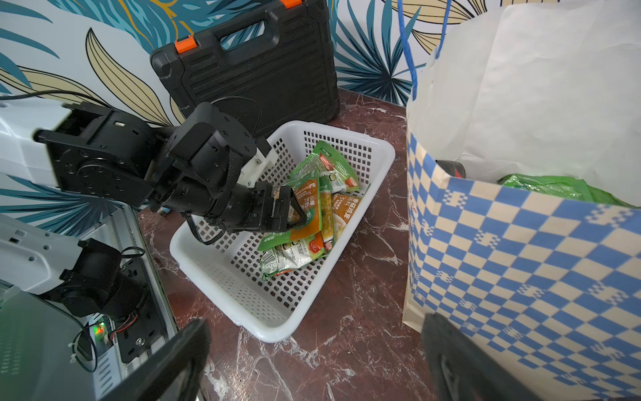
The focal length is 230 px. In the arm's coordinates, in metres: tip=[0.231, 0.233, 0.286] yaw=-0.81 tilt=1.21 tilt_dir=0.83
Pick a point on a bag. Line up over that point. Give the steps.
Bag: at (526, 263)
Spot straight below the gripper: (355, 387)
Error right in the image: about 0.121 m
Error up in the image: about 0.039 m
Image right, in the arm's axes = (cos(yaw), sin(yaw)) = (cos(-0.81), sin(-0.81)) = (0.689, -0.724)
Image up, in the arm's axes = (-sin(yaw), cos(yaw)) = (0.724, 0.689)
Move = error right * image right + error up * image up = 0.121 * (0.689, -0.724) + 0.039 * (0.724, 0.689) = (0.112, -0.061) m
Target = tip + move = (0.231, 0.233) + (0.112, -0.061) = (0.343, 0.172) m
Distance to move = sqrt(0.112^2 + (-0.061)^2) = 0.128 m
Already lined up (within 0.02 m)? 0.128 >= 0.02, so no
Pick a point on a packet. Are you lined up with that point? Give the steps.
Packet: at (288, 256)
Spot straight below the gripper: (355, 387)
Error right in the image: about -0.098 m
Error up in the image: about 0.170 m
Image right, in the arm's axes = (cos(yaw), sin(yaw)) = (cos(-0.81), sin(-0.81)) = (0.689, -0.724)
Image up, in the arm's axes = (-sin(yaw), cos(yaw)) = (0.724, 0.689)
Move = error right * image right + error up * image up = -0.098 * (0.689, -0.724) + 0.170 * (0.724, 0.689) = (0.056, 0.188) m
Target = tip + move = (0.231, 0.233) + (0.056, 0.188) = (0.287, 0.421) m
Distance to move = sqrt(0.056^2 + 0.188^2) = 0.196 m
Lined up (within 0.02 m)? 0.196 >= 0.02, so no
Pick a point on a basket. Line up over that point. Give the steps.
Basket: at (230, 259)
Spot straight below the gripper: (355, 387)
Error right in the image: about -0.225 m
Error up in the image: about 0.190 m
Image right, in the arm's axes = (cos(yaw), sin(yaw)) = (cos(-0.81), sin(-0.81)) = (0.689, -0.724)
Image up, in the arm's axes = (-sin(yaw), cos(yaw)) = (0.724, 0.689)
Move = error right * image right + error up * image up = -0.225 * (0.689, -0.724) + 0.190 * (0.724, 0.689) = (-0.017, 0.294) m
Target = tip + move = (0.231, 0.233) + (-0.017, 0.294) = (0.214, 0.527) m
Distance to move = sqrt((-0.017)^2 + 0.294^2) = 0.294 m
Already lined up (within 0.02 m)? 0.294 >= 0.02, so no
